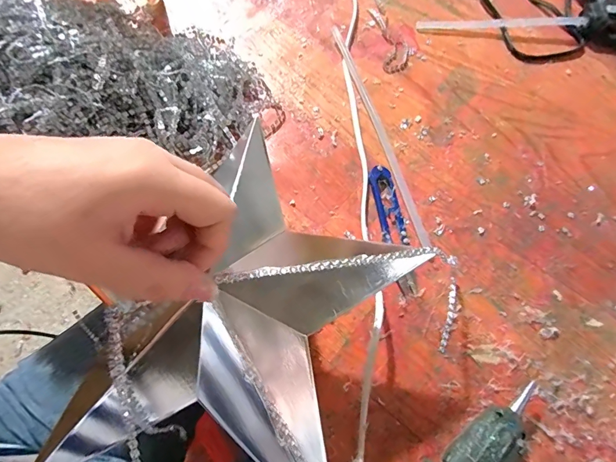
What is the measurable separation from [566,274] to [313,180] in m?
0.23

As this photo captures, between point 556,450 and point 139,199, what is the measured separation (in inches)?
12.40

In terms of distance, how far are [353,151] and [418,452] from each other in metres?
0.25

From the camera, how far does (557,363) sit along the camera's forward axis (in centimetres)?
28.5

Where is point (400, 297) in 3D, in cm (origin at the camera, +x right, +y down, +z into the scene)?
(7.5, 5.4, 30.2)

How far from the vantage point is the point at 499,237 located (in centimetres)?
32.5

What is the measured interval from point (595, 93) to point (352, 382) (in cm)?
38.6

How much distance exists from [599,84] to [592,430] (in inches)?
13.34

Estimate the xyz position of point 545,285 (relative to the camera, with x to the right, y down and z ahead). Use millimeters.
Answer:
(197, 45, 309)

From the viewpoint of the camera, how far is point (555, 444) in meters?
0.26

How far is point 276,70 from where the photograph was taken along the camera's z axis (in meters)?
0.40

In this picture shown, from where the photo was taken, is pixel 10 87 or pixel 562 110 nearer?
pixel 10 87

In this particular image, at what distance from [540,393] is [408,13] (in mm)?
408

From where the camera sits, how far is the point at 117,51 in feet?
1.02

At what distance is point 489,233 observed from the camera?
0.33 meters

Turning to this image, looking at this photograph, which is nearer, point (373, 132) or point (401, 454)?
point (401, 454)

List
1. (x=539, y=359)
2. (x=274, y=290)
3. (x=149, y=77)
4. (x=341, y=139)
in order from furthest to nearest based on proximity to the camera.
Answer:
(x=341, y=139), (x=149, y=77), (x=539, y=359), (x=274, y=290)

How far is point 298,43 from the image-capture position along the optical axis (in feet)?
1.35

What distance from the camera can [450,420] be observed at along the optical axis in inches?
10.61

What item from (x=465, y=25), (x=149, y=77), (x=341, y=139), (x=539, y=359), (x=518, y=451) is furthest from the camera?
(x=465, y=25)

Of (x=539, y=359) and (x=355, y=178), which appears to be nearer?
(x=539, y=359)

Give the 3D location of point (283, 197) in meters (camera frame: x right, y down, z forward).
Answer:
(-0.022, -0.031, 0.337)

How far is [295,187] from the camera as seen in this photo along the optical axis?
0.34 meters
